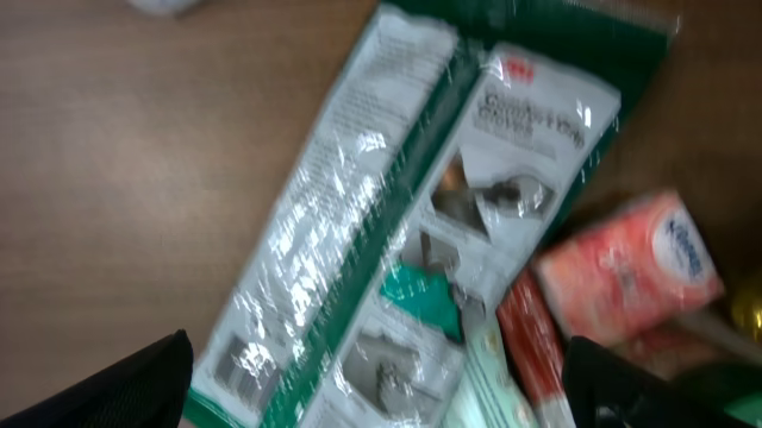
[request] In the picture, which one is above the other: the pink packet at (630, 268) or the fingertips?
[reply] the pink packet at (630, 268)
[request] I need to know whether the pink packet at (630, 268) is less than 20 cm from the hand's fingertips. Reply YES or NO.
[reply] YES
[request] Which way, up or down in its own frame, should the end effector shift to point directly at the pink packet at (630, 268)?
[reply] down
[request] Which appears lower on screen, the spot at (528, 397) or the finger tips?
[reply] the spot at (528, 397)
